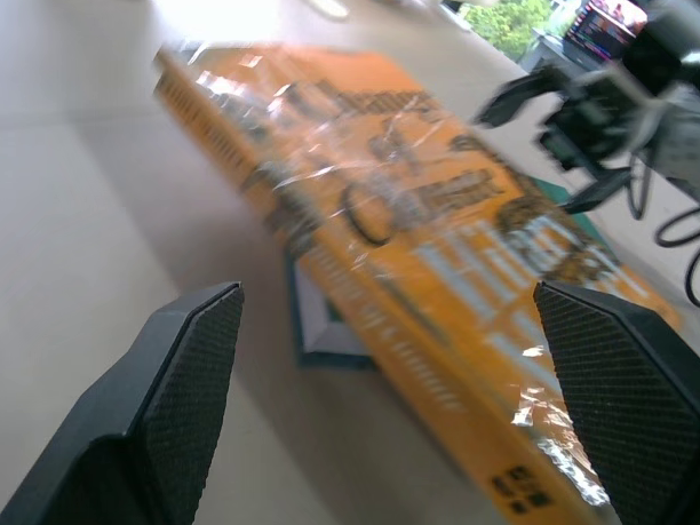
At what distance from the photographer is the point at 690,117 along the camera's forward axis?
30.9cm

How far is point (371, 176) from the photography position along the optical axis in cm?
19.5

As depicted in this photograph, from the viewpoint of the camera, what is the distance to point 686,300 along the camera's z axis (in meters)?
0.404

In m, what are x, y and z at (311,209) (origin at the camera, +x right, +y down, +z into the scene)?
(-0.014, -0.019, 0.164)

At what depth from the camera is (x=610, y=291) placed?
0.212m

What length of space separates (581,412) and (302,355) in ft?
0.390

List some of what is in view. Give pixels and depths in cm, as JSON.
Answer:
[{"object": "book", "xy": [437, 275], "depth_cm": 17.2}]

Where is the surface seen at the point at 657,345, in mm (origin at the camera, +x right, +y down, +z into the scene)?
(47, 13, 69)

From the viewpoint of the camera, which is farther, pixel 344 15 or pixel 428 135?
pixel 344 15

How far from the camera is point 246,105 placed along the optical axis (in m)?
0.186

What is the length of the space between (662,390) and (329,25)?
478 millimetres

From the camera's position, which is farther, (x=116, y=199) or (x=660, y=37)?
(x=660, y=37)

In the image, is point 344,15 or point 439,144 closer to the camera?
point 439,144

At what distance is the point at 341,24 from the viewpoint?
47.1 cm

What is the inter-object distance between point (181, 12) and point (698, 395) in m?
0.392

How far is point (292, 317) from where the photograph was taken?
0.196 m

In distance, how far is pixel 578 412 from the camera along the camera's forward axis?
85 millimetres
